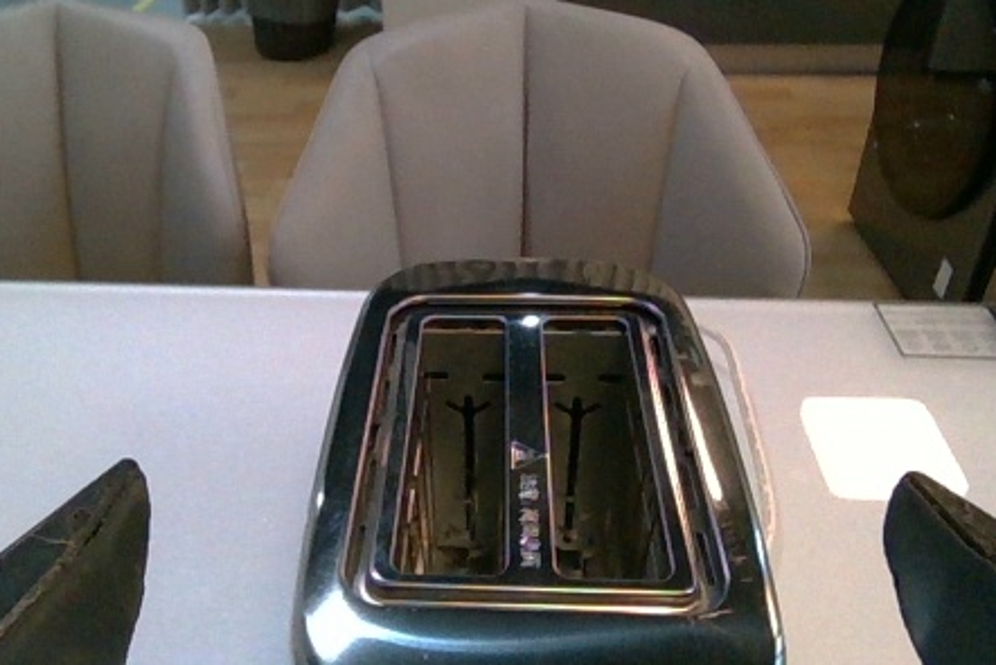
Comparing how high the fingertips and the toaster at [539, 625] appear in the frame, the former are higher.
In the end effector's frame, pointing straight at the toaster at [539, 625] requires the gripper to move down.
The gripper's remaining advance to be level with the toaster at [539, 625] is 10.1cm.
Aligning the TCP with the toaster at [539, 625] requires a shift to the right.
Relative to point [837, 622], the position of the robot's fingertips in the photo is higher.
